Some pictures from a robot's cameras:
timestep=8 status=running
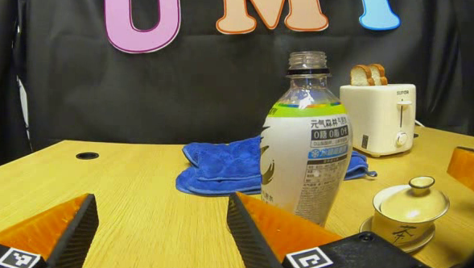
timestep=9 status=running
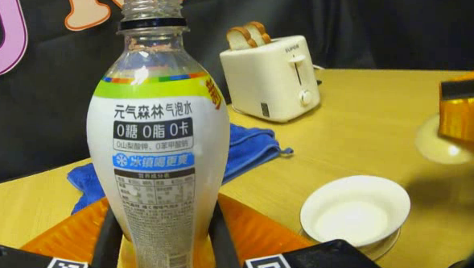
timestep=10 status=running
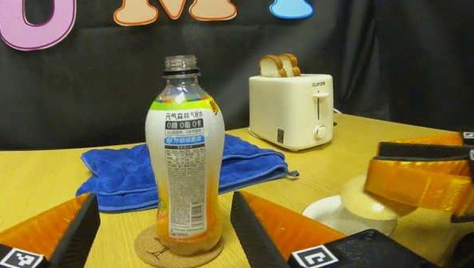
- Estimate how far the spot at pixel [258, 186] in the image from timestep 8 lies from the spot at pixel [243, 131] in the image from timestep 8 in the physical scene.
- 14.3 inches
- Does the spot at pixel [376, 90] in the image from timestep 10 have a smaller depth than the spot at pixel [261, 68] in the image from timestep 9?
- no
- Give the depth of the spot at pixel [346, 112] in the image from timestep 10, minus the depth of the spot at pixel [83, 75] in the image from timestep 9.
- 21.4 inches
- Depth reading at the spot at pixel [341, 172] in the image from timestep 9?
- 12.2 inches
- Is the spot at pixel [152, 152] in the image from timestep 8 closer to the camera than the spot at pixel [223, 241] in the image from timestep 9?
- no
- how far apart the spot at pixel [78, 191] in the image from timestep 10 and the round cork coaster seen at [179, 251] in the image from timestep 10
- 7.7 inches
